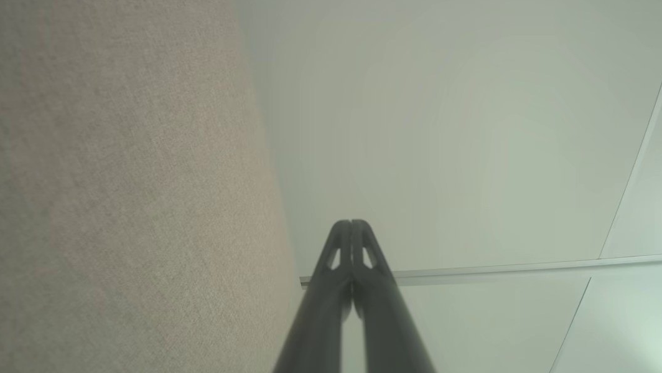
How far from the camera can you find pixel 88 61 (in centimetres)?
15.5

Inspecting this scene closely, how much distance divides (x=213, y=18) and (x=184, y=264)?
0.215 metres

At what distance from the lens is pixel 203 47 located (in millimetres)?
263

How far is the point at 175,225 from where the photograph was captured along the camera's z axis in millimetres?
203

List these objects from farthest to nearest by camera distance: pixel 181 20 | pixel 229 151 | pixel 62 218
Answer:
pixel 229 151
pixel 181 20
pixel 62 218

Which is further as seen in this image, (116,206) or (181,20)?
(181,20)

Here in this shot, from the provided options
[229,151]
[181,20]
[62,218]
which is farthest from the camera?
[229,151]

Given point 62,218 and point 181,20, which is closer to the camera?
point 62,218

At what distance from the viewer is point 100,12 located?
162 mm

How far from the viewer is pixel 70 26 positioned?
0.147m

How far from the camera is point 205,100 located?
0.260 meters

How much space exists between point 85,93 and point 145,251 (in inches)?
3.35

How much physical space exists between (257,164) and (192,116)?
0.440 ft

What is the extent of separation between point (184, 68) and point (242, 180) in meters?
0.119

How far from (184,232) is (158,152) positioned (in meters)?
0.055

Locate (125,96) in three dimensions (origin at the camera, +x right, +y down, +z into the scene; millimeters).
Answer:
(-110, -48, 174)

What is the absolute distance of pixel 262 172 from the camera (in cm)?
38.3

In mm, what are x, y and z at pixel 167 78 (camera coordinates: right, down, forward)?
(-107, -70, 211)

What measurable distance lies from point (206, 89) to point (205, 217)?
0.345 feet

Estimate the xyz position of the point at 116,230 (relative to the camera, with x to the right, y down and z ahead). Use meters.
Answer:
(-0.109, 0.022, 0.160)

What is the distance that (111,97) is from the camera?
16.5 centimetres

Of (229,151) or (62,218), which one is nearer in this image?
(62,218)

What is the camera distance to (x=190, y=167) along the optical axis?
8.93 inches
